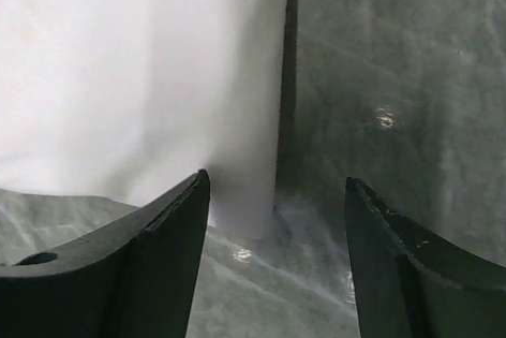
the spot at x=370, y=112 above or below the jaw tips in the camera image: Above.
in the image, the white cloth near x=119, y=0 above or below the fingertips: Above.
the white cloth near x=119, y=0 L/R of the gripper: Left.
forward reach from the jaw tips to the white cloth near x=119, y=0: 54mm.
